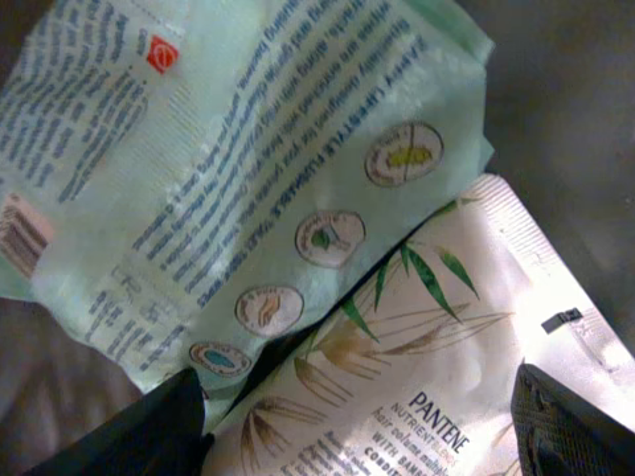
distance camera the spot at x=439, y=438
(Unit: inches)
3.3 in.
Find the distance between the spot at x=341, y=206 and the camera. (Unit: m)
0.074 m.
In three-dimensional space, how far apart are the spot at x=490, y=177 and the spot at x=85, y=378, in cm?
13.2 cm.
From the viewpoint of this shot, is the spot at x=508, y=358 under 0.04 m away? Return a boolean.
False
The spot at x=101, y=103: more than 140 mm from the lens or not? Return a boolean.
False
